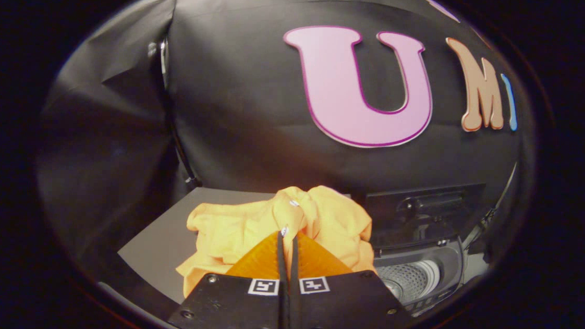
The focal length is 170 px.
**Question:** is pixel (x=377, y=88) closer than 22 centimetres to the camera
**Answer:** No

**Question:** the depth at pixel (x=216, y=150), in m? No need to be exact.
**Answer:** ~0.47 metres

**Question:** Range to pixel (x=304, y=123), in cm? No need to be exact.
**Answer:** ~39 centimetres

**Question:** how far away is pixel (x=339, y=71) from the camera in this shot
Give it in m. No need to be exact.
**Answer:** ~0.32 metres

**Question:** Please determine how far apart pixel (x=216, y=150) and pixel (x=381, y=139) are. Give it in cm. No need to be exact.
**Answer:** ~45 centimetres

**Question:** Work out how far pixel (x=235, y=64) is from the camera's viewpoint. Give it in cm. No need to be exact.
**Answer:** ~35 centimetres

